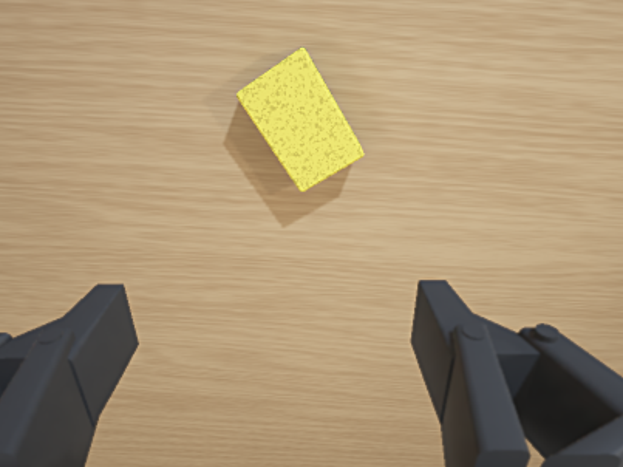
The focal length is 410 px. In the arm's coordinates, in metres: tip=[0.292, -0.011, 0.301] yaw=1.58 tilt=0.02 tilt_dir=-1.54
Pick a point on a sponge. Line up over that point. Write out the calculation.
Sponge: at (300, 121)
Spot straight below the gripper: (300, 124)
Offset right in the image ≈ 0.000 m
Offset up in the image ≈ 0.003 m
Image right, in the arm's axes = (cos(yaw), sin(yaw)) = (cos(1.58), sin(1.58)) = (-0.009, 1.000)
Image up, in the arm's axes = (-sin(yaw), cos(yaw)) = (-1.000, -0.009)
Move = offset right × image right + offset up × image up = 0.000 × (-0.009, 1.000) + 0.003 × (-1.000, -0.009) = (-0.003, 0.000) m
Goal = tip + move = (0.292, -0.011) + (-0.003, 0.000) = (0.289, -0.011) m
Length of the move = √((-0.003)² + 0.000²) = 0.003 m
Lined up already (within 0.02 m)? 0.003 < 0.02, so yes
